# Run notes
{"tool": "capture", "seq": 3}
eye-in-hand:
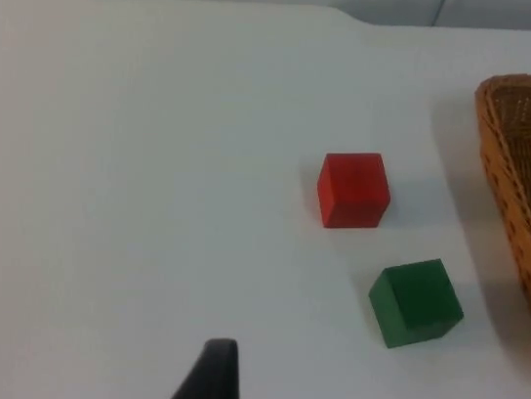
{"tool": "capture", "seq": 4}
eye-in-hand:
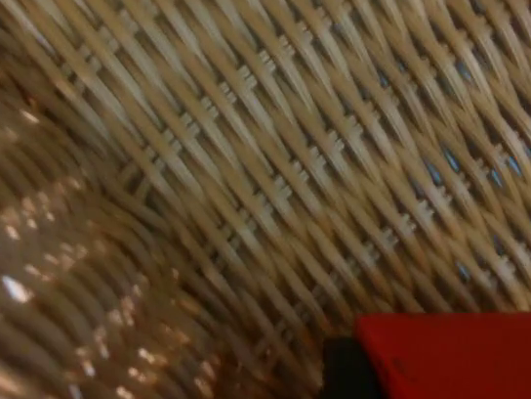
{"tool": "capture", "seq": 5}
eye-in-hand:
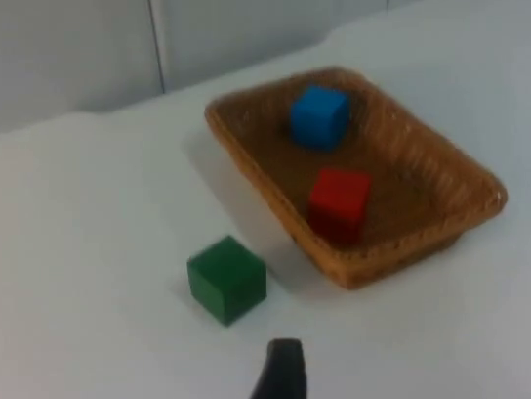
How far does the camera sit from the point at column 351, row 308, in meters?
0.528
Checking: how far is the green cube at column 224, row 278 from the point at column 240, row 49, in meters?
0.466
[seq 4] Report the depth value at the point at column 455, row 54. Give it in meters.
0.143
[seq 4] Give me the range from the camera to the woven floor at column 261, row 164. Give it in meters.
0.135
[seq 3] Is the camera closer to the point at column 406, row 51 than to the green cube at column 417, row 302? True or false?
false
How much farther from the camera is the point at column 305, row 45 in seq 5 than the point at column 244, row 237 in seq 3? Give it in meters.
0.410
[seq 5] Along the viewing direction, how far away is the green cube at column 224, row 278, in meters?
0.495
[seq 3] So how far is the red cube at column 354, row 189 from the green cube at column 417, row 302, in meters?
0.106
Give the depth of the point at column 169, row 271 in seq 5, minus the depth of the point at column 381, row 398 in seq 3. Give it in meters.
0.101
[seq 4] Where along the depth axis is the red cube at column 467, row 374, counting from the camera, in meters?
0.086
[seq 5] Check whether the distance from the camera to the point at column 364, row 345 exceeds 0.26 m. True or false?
true
